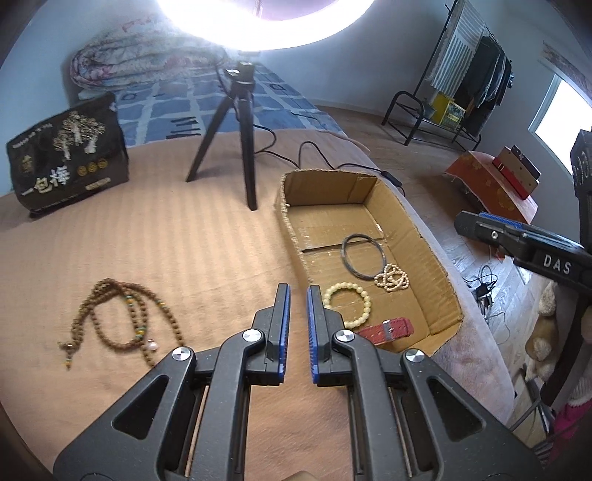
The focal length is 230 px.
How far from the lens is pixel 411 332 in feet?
0.635

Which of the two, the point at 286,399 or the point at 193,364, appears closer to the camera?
the point at 193,364

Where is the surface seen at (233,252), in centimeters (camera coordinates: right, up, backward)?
(-7.9, -2.2, -27.3)

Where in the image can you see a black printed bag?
[66,156]

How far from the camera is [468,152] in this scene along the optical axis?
3.786 feet

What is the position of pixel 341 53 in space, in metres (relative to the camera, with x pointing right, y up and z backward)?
(0.329, 1.344, -1.284)

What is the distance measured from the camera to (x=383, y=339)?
18.3 centimetres

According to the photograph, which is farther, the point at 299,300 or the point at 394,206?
the point at 394,206

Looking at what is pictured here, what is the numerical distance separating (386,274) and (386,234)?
0.244 feet

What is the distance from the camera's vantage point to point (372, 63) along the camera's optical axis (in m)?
1.402

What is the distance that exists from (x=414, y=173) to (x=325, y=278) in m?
1.294

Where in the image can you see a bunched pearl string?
[391, 278]

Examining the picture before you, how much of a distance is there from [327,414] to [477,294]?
2.946 ft

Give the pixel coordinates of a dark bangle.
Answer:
(344, 251)

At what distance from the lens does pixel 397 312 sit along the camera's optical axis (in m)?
0.261

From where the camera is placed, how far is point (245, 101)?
251 millimetres

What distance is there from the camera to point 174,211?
0.947ft

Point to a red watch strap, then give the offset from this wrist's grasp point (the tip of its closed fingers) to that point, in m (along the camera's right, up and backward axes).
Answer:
[387, 328], offset (0.084, -0.052, -0.056)

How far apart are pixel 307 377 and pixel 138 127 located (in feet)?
2.029

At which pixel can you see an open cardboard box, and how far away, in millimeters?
(417, 237), 286 millimeters

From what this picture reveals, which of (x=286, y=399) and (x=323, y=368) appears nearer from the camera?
(x=323, y=368)

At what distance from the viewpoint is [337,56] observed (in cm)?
130.0

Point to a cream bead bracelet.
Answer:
(366, 296)
